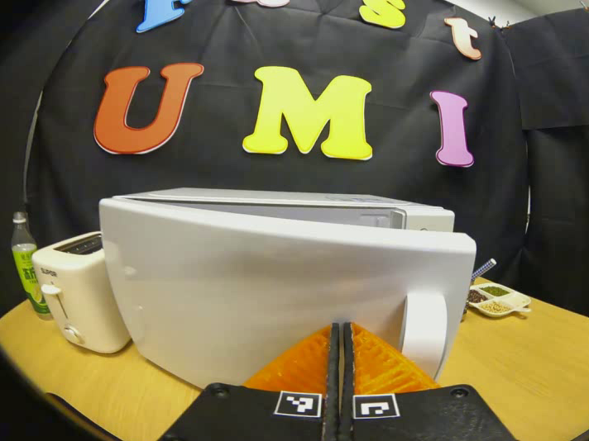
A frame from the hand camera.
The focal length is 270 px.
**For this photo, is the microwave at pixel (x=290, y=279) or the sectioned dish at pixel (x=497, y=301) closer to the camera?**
The microwave.

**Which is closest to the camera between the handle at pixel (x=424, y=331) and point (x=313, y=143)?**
The handle at pixel (x=424, y=331).

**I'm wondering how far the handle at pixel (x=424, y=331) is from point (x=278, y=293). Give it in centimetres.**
8.8 cm.

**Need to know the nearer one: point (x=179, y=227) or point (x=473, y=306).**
Point (x=179, y=227).

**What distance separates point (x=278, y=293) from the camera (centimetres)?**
15.6 cm.

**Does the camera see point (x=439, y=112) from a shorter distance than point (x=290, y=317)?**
No.

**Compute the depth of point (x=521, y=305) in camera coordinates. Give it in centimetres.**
38.2 cm.

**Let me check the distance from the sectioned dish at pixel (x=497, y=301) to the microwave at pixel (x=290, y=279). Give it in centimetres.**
53.9 cm.

